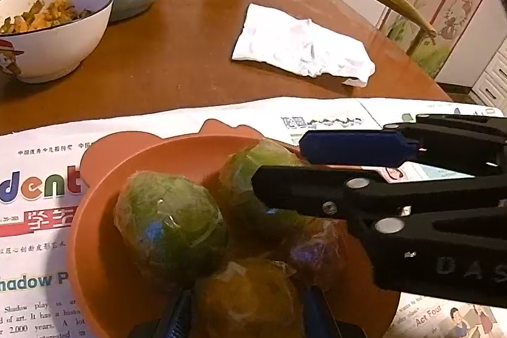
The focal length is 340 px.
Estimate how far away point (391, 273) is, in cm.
8.0
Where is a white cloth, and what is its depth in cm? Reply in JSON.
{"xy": [300, 46], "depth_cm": 33.4}
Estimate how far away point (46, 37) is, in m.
0.170
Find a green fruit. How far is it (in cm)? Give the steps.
Location: (168, 218)
Edge pixels: (130, 248), (213, 199)
Size in pixels = √((213 - 130)² + (248 - 199)²) = 96 px
True size ≈ 3.9 cm
Depth = focal length × true size / size in pixels = 340 × 3.9 / 96 = 13.8 cm
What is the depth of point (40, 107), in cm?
20.3
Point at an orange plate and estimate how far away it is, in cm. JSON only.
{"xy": [113, 297], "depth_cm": 13.2}
